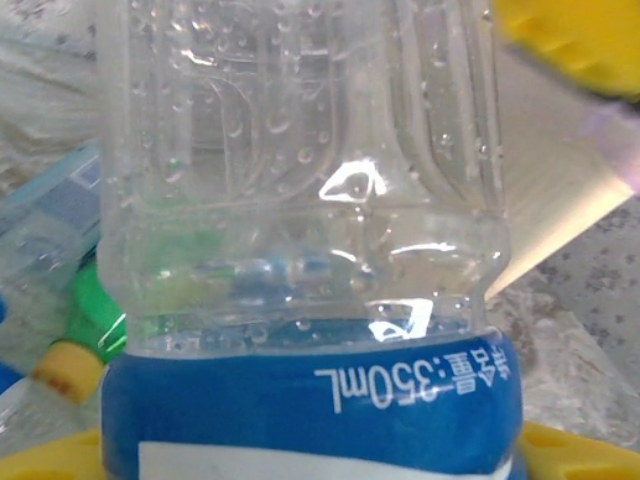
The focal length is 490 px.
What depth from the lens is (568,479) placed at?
65 mm

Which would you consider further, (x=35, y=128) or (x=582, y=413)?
(x=582, y=413)

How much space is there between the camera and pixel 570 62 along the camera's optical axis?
140 mm

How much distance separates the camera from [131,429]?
0.06m

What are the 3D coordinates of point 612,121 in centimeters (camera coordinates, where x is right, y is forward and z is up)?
(17.9, 30.1, 7.2)

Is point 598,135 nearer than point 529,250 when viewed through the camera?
Yes

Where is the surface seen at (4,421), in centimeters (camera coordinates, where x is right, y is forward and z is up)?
(-12.9, 19.1, -7.4)

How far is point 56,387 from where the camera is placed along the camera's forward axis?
0.743ft

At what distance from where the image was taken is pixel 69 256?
0.879ft

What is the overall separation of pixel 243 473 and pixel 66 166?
301 mm

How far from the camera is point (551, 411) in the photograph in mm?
477

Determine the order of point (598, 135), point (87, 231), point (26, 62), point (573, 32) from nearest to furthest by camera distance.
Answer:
point (573, 32) < point (87, 231) < point (598, 135) < point (26, 62)

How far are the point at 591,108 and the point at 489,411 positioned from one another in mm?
294

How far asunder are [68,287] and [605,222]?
70.2cm

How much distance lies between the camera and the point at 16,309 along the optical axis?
0.921 ft

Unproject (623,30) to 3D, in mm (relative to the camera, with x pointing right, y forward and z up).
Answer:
(80, 131, 55)

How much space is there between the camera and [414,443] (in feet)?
0.17

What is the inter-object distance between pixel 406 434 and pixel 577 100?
30.2 centimetres

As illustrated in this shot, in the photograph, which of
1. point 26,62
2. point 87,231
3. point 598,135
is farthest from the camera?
point 26,62

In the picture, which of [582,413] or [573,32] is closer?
[573,32]

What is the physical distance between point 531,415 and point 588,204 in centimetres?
21.9

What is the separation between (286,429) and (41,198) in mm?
276

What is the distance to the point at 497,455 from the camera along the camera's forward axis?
0.06 m
